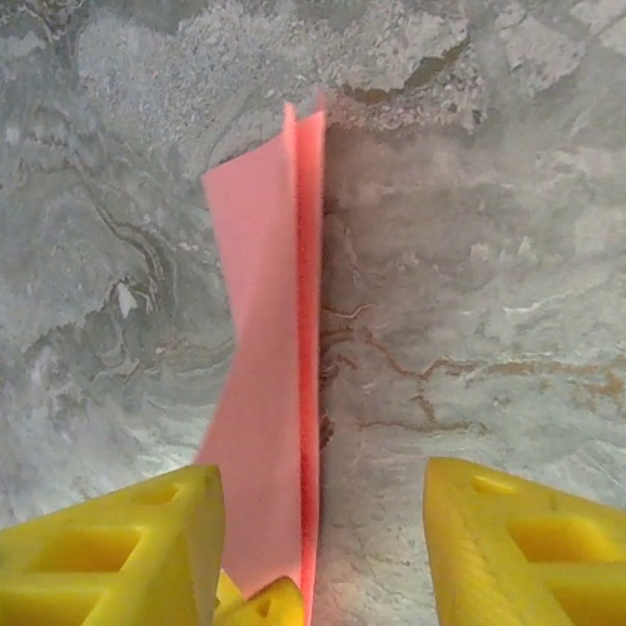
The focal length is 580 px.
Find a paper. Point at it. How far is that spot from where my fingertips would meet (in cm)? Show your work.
Where the fingertips would meet: at (324, 490), depth ≈ 9.3 cm
Paper: at (264, 195), depth ≈ 19.1 cm
Ahead = object depth - fingertip depth = 19.1 - 9.3 = 9.8 cm
Right of the fingertips ≈ -1.9 cm
Down from the fingertips ≈ -6.0 cm
Straight-line distance = √(ahead² + right² + down²) = √(9.8² + (-1.9)² + (-6.0)²) = 11.6 cm
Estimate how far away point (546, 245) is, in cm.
12.3
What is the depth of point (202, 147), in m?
0.217
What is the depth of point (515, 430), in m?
0.138
